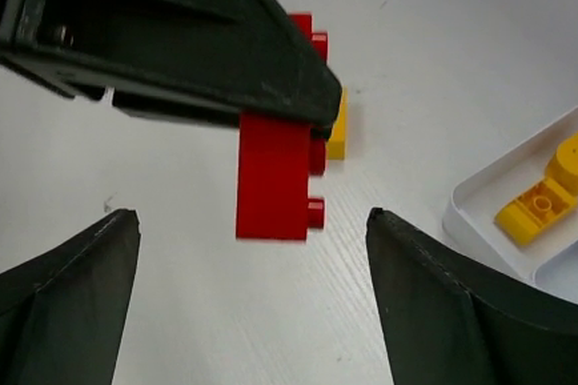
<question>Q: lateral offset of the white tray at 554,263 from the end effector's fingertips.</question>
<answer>right: 23.6 cm</answer>
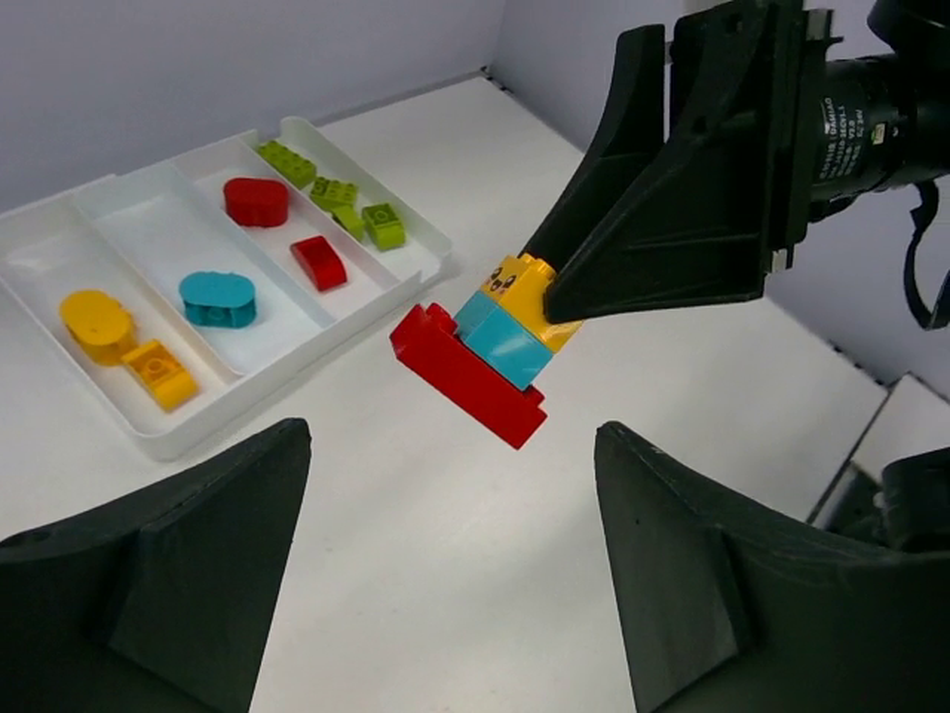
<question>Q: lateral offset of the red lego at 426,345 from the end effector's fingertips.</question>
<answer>left: 1.0 cm</answer>
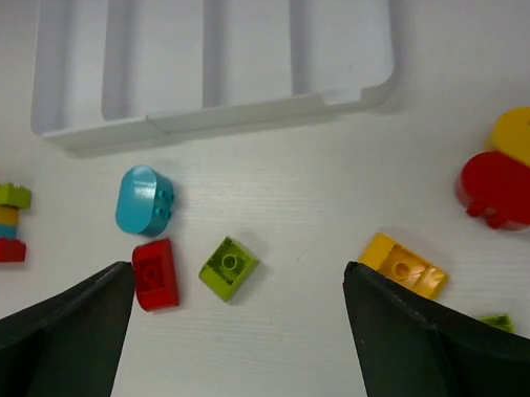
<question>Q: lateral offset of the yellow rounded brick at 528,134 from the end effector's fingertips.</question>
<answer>right: 20.0 cm</answer>
